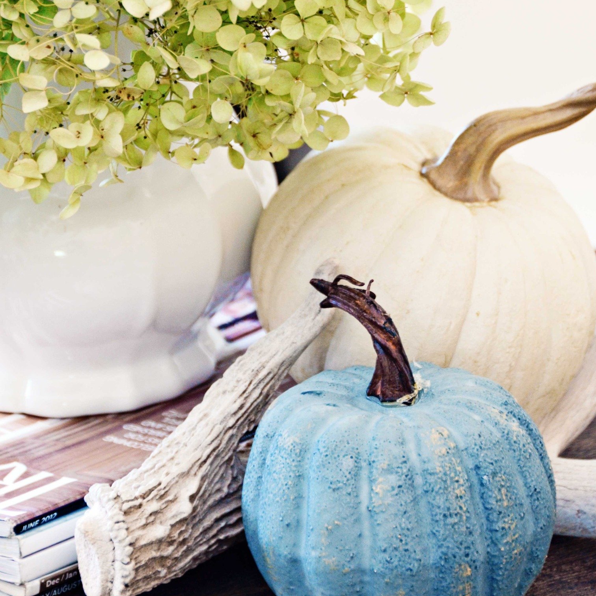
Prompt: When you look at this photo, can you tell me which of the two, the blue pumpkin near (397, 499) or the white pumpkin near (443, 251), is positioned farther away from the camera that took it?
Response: The white pumpkin

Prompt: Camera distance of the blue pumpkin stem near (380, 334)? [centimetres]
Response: 55.2cm

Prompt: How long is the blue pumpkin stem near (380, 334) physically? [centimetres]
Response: 6.0cm

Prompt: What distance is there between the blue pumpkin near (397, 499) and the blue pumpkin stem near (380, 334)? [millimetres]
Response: 69mm

